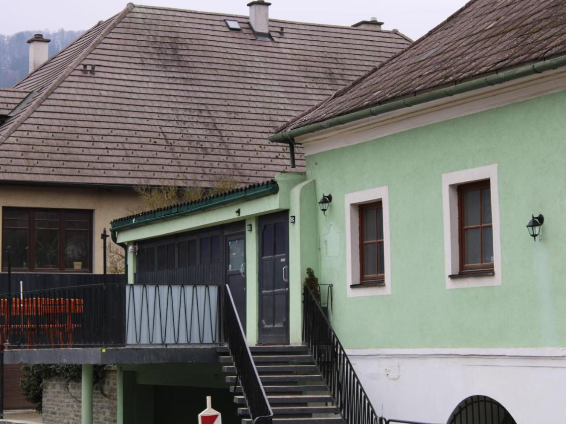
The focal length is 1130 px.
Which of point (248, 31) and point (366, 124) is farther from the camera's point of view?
point (248, 31)

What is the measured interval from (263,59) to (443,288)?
2349cm

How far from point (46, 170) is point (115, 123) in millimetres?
3085

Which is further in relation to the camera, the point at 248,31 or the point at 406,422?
the point at 248,31

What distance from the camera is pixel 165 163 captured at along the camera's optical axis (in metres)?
32.1

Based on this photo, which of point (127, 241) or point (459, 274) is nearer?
point (459, 274)

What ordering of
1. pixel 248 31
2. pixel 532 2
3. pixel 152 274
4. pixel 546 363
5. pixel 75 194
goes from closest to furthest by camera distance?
1. pixel 546 363
2. pixel 532 2
3. pixel 152 274
4. pixel 75 194
5. pixel 248 31

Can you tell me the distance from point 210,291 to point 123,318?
5.12ft

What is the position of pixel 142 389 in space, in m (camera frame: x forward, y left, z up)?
(24.61, 3.08, -3.88)

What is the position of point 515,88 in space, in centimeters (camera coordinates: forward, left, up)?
(1413, -290, 155)

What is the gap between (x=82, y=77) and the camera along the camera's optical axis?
33.8m

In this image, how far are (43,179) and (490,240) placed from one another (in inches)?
702

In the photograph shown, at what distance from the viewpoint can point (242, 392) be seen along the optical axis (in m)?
17.1

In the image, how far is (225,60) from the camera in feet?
121

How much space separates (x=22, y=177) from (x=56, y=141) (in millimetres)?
1875

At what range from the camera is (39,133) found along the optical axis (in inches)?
1236

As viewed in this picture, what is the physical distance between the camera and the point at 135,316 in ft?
60.1

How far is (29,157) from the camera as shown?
100ft

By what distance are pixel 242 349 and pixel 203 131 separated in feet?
56.2

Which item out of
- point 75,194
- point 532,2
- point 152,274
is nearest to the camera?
point 532,2

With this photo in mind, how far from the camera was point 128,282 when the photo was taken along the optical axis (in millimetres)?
25726

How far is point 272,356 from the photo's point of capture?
17.5 metres

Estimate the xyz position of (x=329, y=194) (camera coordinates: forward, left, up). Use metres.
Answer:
(17.92, -0.73, 0.28)
